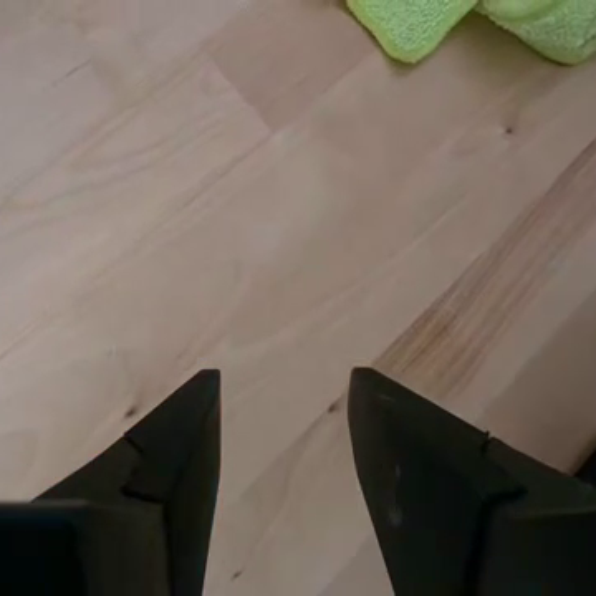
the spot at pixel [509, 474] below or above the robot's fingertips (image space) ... below
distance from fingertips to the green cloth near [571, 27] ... 212 millimeters
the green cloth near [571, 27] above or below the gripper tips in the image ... above
